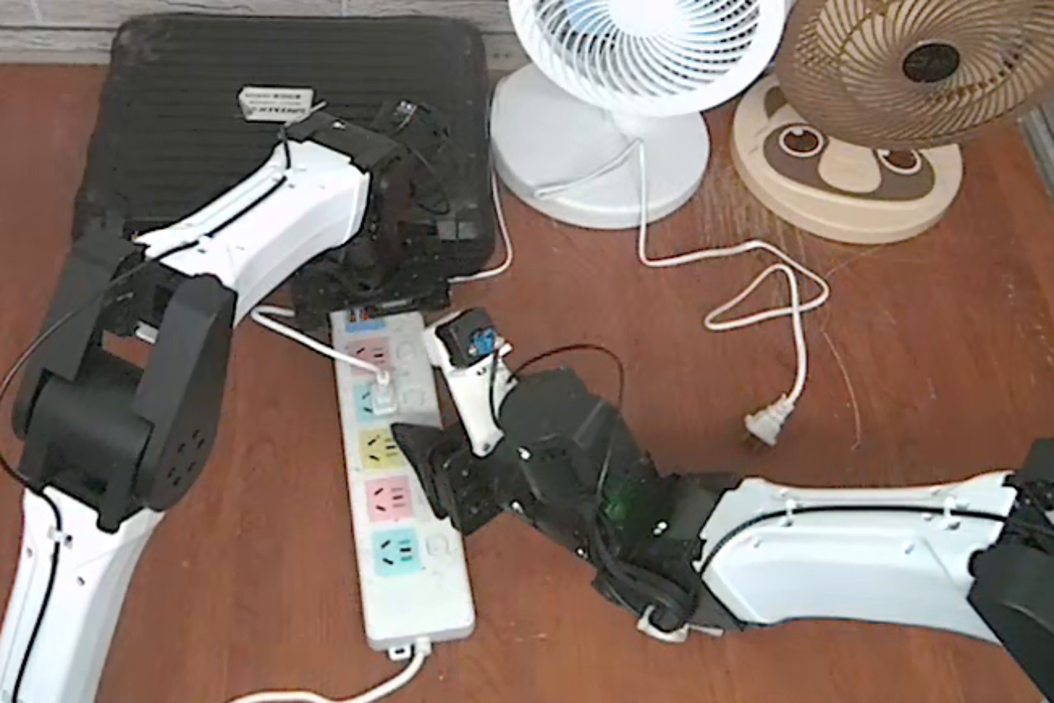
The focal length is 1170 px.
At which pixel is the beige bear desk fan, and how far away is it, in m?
(922, 28), 0.920 m
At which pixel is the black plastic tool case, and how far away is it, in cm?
(185, 101), 108.8 cm
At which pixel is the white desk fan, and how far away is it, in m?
(644, 12), 0.937 m
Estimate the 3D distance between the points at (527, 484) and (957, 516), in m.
0.253
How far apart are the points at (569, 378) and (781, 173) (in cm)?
50.1
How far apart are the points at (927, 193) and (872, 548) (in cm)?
63.4
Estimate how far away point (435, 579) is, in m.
0.859
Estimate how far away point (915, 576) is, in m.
0.523
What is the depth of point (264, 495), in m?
0.936
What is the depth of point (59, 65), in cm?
122.7
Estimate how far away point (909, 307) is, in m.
1.052
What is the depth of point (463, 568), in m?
0.869
